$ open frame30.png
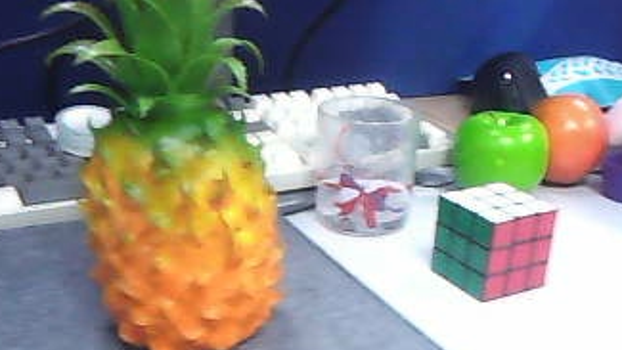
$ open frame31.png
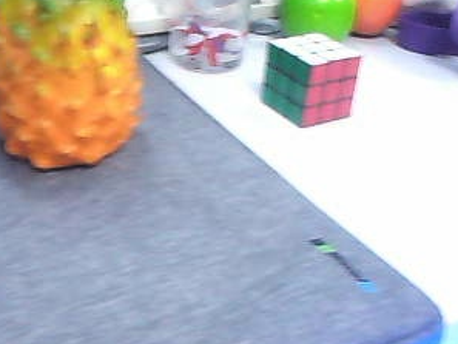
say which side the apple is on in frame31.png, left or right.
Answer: right
